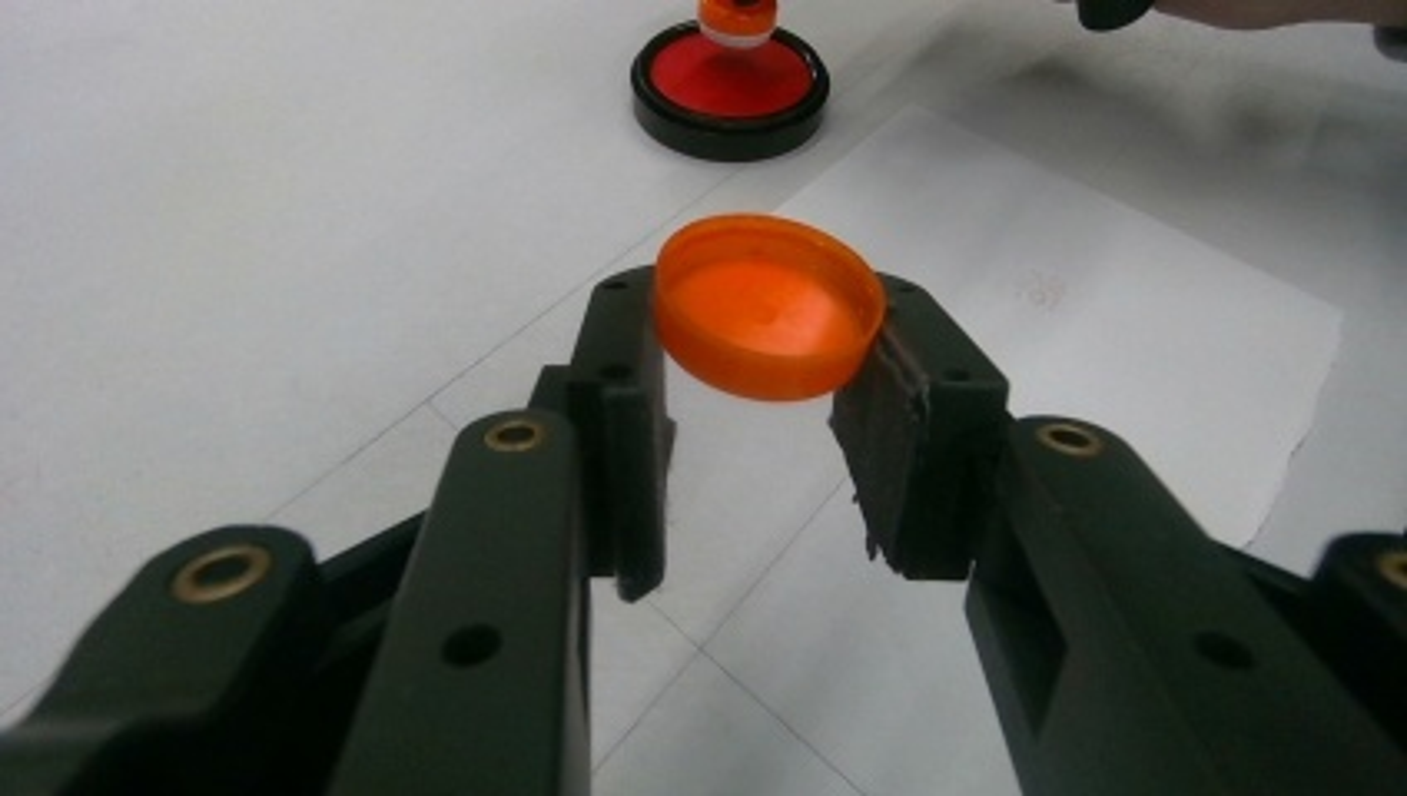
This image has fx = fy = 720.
> If they were matching objects, which would take up more pixels in this wrist-camera shot, the disc or the orange round cap seen at (768, 306)?
The orange round cap.
> Of the statements the disc is nearer or the orange round cap seen at (768, 306) is nearer, regarding closeness to the lens, which one is an error?
The disc is nearer.
